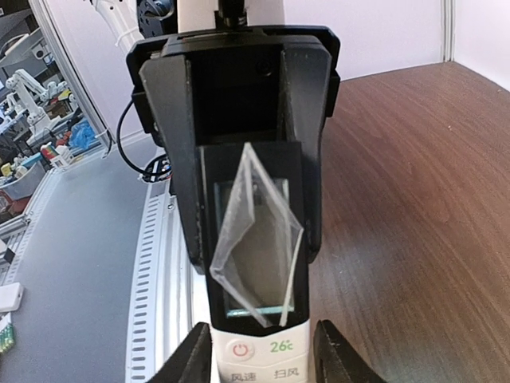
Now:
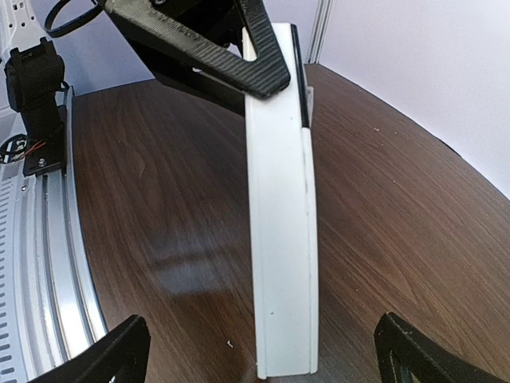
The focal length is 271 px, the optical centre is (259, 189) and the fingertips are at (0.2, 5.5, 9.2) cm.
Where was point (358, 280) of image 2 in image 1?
[476, 320]
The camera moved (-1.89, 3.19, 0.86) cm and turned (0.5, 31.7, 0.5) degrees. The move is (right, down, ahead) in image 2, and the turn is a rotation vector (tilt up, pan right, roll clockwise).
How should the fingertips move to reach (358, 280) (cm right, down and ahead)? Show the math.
Same point in image 1: (476, 320)
Lens distortion: too large to triangulate
Depth by eye ~ 25.3 cm
Right of the camera ~ 10.2 cm
Down from the camera ~ 9.2 cm
Offset = (right, down, depth) - fingertips = (10.2, 9.2, 25.3) - (0.2, 5.5, 9.2) = (10.0, 3.7, 16.1) cm
Between the fingers? no
